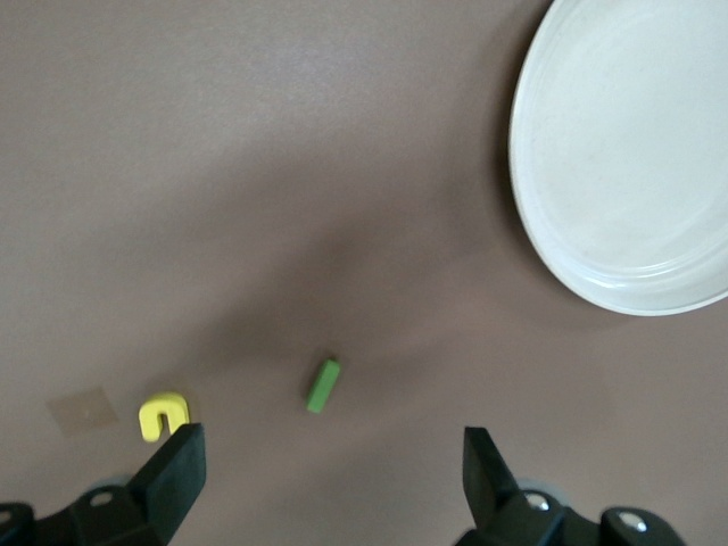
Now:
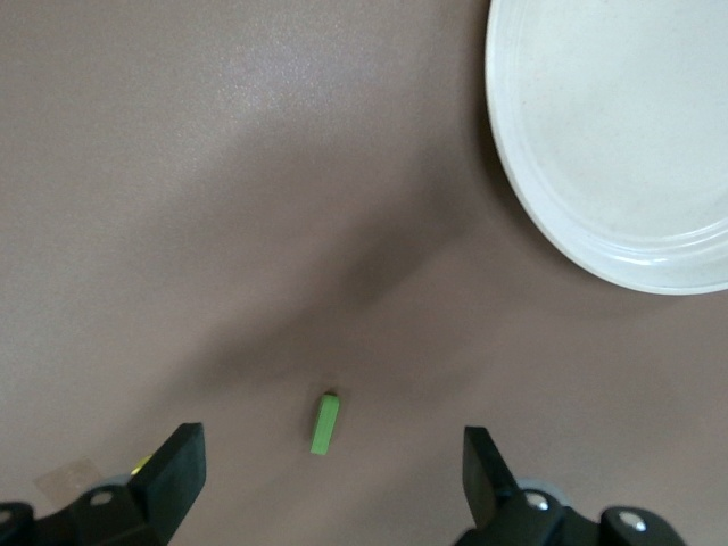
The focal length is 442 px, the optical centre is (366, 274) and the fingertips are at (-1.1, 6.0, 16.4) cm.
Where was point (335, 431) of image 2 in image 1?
[332, 393]
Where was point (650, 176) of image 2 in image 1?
[619, 217]
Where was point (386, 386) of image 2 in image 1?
[380, 359]
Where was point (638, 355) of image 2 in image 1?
[589, 361]
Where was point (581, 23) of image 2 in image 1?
[587, 86]
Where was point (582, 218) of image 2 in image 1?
[564, 242]
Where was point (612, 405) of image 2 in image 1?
[561, 401]
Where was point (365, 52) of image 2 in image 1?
[415, 75]
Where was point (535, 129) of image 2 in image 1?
[538, 162]
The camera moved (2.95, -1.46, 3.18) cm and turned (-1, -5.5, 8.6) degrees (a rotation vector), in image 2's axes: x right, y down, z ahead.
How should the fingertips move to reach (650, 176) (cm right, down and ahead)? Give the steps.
Same point in image 1: (619, 217)
Lens distortion: small
With the camera's turn undone = (619, 217) rotated by (1, 5.5, -8.6) degrees = (667, 162)
Disparity in x = 667 - 650 = 17 px
Pixels from centre = 667 - 366 = 301 px
Depth = (focal length × move right - pixels from centre × move ahead) / disparity = (442 × 2.95 - 301 × 3.18) / 17 = (1303.9 - 957.18) / 17 = 346.72 / 17 = 20.4 cm
Right of the camera = (x - centre x) × depth / focal length = (650 - 366) × 20.4 / 442 = 13.1 cm
Down from the camera = (y - centre y) × depth / focal length = (176 - 274) × 20.4 / 442 = -4.5 cm
Offset = (right, down, depth) - fingertips = (13.1, -4.5, 20.4) - (-1.1, 6.0, 16.4) = (14.2, -10.5, 4.0) cm
Between the fingers? no
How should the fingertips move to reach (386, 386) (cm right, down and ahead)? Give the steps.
Same point in image 1: (380, 359)
Lens distortion: small
With the camera's turn undone = (380, 359) rotated by (1, 5.5, -8.6) degrees = (435, 346)
Disparity in x = 435 - 386 = 49 px
Pixels from centre = 435 - 366 = 69 px
Depth = (focal length × move right - pixels from centre × move ahead) / disparity = (442 × 2.95 - 69 × 3.18) / 49 = (1303.9 - 219.42) / 49 = 1084.48 / 49 = 22.1 cm
Right of the camera = (x - centre x) × depth / focal length = (386 - 366) × 22.1 / 442 = 1.0 cm
Down from the camera = (y - centre y) × depth / focal length = (386 - 274) × 22.1 / 442 = 5.6 cm
Offset = (right, down, depth) - fingertips = (1.0, 5.6, 22.1) - (-1.1, 6.0, 16.4) = (2.1, -0.4, 5.7) cm
Between the fingers? no
